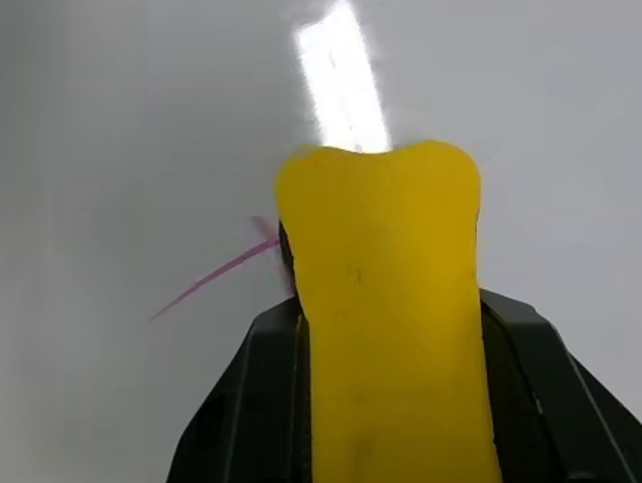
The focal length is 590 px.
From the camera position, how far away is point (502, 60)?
12.6 cm

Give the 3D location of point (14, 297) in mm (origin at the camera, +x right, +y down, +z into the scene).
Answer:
(-57, 10, 109)

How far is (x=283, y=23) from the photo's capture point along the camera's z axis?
0.407ft

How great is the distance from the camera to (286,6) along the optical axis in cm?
12.4

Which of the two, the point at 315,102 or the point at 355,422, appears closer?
the point at 355,422

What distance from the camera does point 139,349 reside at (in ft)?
0.355

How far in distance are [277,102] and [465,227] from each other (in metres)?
0.050

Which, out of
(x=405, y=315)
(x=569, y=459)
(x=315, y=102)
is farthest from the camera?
(x=315, y=102)

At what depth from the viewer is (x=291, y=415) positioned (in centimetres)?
6.5

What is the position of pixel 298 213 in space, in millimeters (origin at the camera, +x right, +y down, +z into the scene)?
(-3, -4, 92)

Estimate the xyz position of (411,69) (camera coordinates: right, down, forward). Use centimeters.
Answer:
(1.9, -3.6, 12.5)

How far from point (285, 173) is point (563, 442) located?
0.184ft

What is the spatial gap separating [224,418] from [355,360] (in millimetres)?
22

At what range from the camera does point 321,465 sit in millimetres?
75

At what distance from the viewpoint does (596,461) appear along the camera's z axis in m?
0.060

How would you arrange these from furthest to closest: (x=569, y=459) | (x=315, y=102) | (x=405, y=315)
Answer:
(x=315, y=102)
(x=405, y=315)
(x=569, y=459)

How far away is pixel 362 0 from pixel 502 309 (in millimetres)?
75

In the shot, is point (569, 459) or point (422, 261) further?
point (422, 261)

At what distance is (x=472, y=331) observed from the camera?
0.271ft

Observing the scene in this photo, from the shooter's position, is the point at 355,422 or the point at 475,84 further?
the point at 475,84

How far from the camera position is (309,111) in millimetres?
122

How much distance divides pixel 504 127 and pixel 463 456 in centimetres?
7.4

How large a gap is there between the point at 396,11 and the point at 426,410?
0.087 meters
